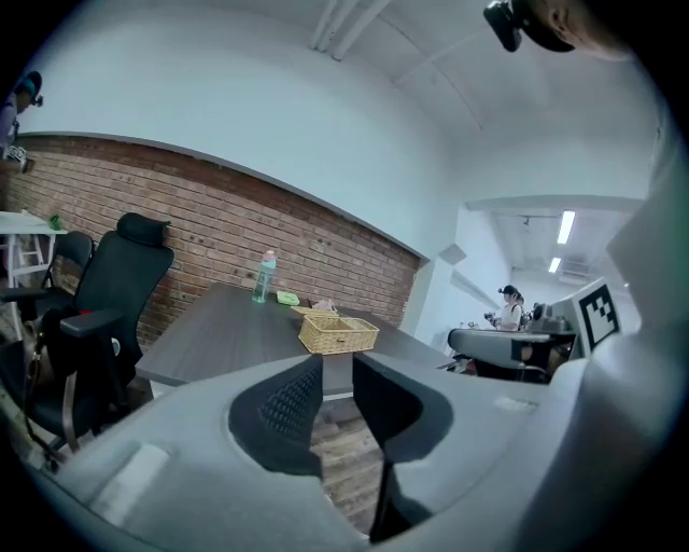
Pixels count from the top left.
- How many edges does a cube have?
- Twelve
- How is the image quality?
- It is a fairly bright but slightly soft fisheye image with dark corners.
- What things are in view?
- A wicker basket and a bottle on a dark table, black office chairs, a brick wall, a few people and the gripper's jaws.
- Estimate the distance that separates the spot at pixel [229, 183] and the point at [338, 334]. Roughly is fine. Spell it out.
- One hundred five centimetres.
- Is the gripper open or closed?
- Partly open
